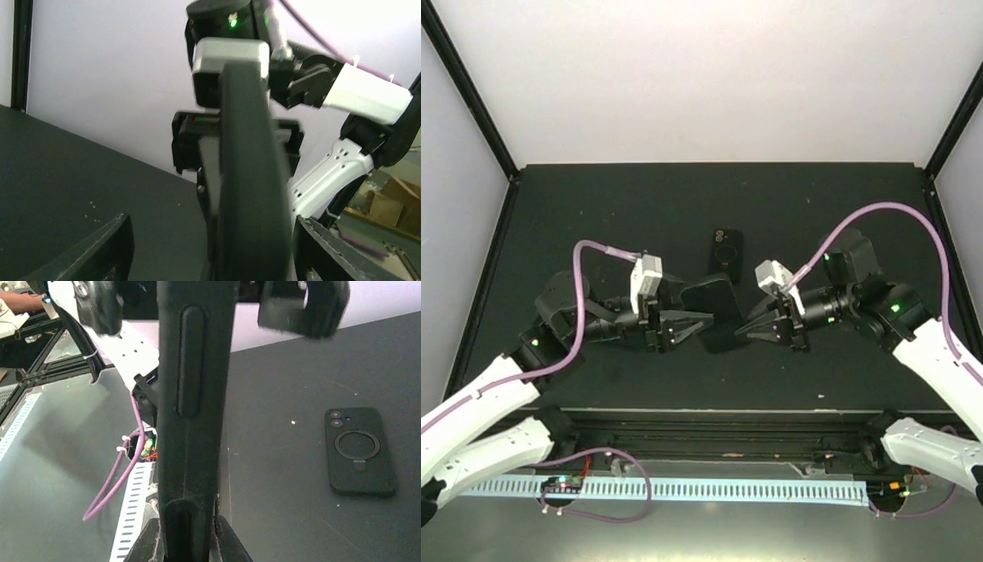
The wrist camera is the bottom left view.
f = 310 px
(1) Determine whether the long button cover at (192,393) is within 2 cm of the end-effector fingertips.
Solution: Nope.
